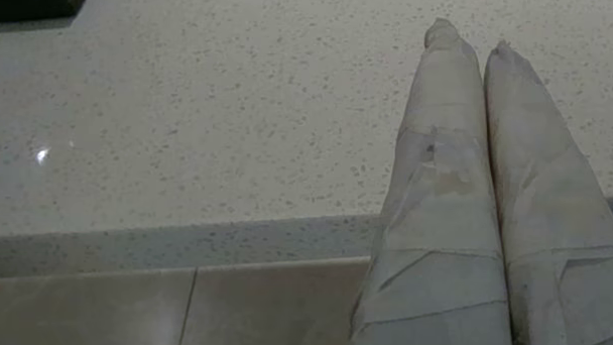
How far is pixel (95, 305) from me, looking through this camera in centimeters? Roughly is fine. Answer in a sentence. I'd estimate 135 centimetres.
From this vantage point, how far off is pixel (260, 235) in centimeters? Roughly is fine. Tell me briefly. Roughly 37 centimetres from the viewpoint.
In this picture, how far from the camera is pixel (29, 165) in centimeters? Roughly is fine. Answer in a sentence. I'd say 41 centimetres.
